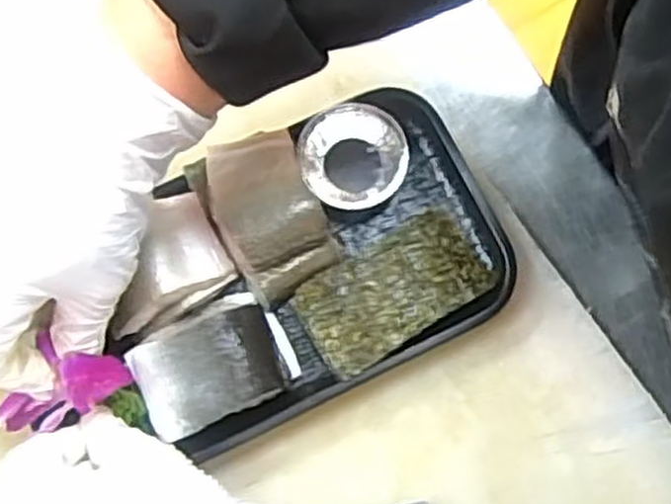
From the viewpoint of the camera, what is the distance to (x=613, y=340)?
0.41 meters

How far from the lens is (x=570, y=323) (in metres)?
0.40

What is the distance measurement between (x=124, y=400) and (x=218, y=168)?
11.6 centimetres

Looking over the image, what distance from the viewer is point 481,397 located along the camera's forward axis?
397 millimetres

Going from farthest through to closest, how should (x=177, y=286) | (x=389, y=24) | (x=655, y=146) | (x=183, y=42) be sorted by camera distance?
(x=177, y=286) > (x=389, y=24) > (x=183, y=42) > (x=655, y=146)

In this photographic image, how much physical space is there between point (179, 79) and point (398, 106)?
0.489 ft

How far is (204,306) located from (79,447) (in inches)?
3.30

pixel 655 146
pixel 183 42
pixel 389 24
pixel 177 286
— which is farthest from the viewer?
pixel 177 286

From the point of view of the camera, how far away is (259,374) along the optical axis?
1.192 feet

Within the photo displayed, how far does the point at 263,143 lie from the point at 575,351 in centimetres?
19.0

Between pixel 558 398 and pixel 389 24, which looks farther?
pixel 558 398

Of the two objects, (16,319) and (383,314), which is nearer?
(16,319)

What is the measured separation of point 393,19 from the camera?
0.31 m

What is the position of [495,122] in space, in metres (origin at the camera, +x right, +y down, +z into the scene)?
(0.092, -0.075, 0.450)

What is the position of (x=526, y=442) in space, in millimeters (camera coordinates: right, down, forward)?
(95, 95, 391)

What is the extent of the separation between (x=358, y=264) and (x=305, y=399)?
0.228 ft

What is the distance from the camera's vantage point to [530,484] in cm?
38.7

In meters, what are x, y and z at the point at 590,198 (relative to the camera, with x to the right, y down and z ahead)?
(0.142, -0.030, 0.438)

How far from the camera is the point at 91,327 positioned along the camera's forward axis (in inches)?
13.58

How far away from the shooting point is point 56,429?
1.163ft

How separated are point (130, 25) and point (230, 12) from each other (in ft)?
0.15

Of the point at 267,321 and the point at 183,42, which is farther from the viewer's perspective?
the point at 267,321

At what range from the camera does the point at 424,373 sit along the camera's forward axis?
400 millimetres
